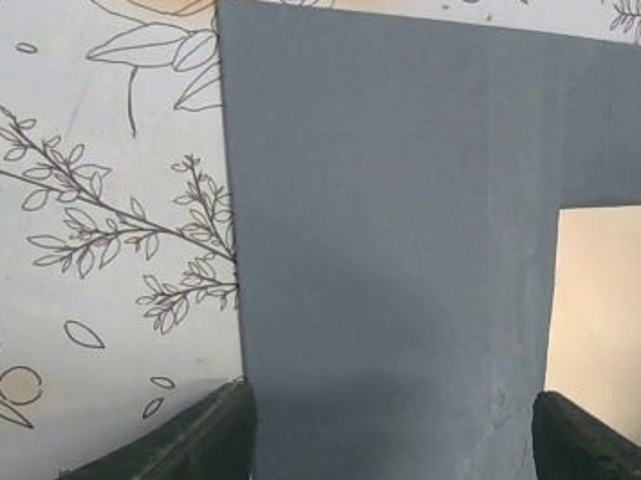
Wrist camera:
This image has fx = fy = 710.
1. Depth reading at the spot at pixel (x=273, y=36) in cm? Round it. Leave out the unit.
15
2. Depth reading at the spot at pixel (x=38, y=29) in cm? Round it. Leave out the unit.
13
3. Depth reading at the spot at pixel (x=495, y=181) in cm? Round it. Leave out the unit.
18
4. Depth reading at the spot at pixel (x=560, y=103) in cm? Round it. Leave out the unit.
19
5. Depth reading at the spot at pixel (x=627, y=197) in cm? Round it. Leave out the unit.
20
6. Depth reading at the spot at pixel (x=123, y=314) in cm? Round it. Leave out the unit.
14
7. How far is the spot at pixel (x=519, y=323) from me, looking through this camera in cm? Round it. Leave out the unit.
19
